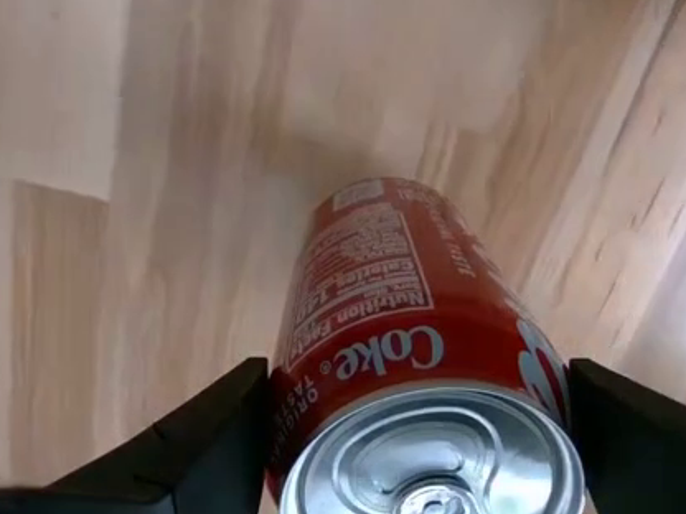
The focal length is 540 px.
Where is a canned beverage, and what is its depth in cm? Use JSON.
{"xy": [427, 475], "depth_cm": 8.6}
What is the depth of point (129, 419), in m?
0.224
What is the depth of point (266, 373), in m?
0.096
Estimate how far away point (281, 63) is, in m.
0.177
